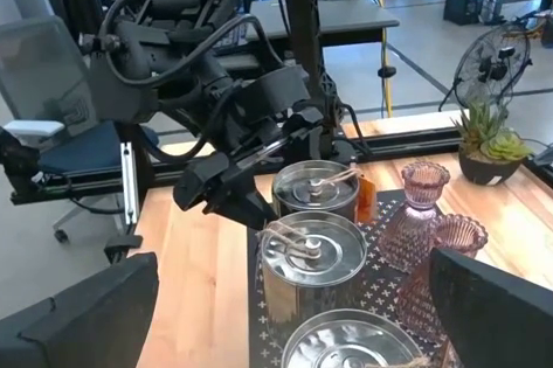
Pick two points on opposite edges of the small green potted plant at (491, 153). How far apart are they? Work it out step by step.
Real span ≈ 13.8 cm
Edges: (462, 112), (508, 177)
Span in pixels = sqrt((508 - 462)^2 + (177 - 112)^2) = 80 px
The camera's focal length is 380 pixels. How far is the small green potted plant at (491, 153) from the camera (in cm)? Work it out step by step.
Distance = focal length * real span / span in pixels = 380 * 13.8 / 80 = 65.5 cm
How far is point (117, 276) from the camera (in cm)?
8.5
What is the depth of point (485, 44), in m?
2.562
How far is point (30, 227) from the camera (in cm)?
214.4
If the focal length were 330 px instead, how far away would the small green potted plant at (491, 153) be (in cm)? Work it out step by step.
Distance = focal length * real span / span in pixels = 330 * 13.8 / 80 = 56.9 cm
